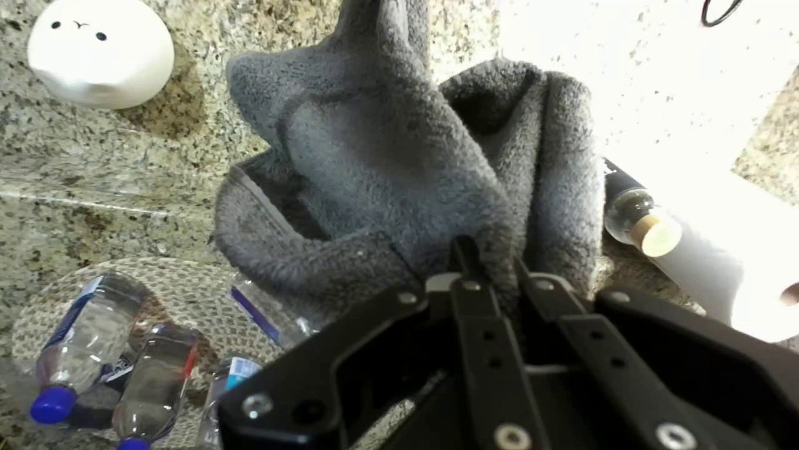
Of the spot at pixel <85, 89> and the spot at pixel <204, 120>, the spot at pixel <204, 120> is lower.
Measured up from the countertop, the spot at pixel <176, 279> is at 119 mm.
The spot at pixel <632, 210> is 184 mm above the countertop.
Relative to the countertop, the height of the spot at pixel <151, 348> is 163 mm.
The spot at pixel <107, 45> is 126 mm above the countertop.
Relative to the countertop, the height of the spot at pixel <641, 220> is 203 mm.
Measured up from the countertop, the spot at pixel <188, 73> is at 0 mm.
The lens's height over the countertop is 621 mm.
